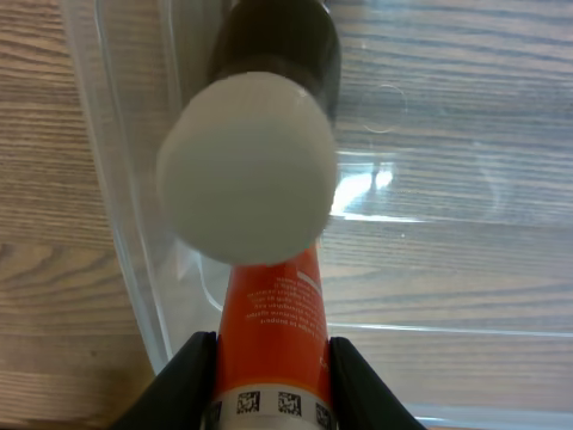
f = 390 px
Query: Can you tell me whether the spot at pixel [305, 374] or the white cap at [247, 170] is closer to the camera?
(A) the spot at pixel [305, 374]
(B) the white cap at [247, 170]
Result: (B) the white cap at [247, 170]
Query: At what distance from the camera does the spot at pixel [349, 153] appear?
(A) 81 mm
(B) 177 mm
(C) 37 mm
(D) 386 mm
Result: (B) 177 mm
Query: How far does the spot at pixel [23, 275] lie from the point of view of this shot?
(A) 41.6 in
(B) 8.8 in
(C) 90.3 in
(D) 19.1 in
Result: (B) 8.8 in
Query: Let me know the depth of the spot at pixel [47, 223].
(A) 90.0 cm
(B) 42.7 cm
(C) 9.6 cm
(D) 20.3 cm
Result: (D) 20.3 cm
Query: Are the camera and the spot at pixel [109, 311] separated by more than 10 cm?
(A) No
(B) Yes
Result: (B) Yes
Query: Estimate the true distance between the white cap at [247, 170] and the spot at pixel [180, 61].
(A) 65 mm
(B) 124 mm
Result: (B) 124 mm
